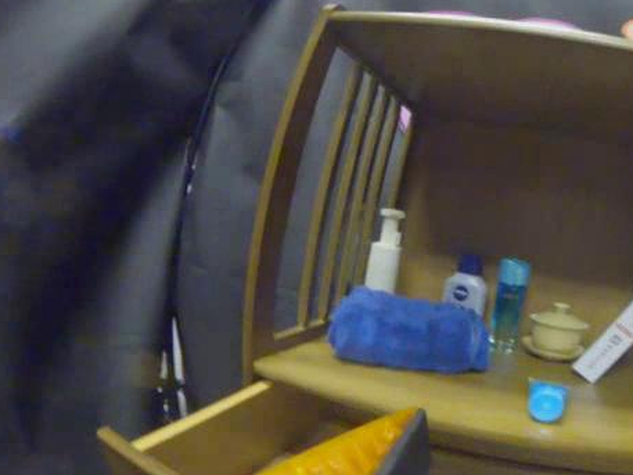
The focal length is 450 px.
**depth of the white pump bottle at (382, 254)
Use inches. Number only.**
24.2

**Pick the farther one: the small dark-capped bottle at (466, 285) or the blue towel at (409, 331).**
small dark-capped bottle

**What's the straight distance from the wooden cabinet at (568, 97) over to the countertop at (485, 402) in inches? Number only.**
15.2

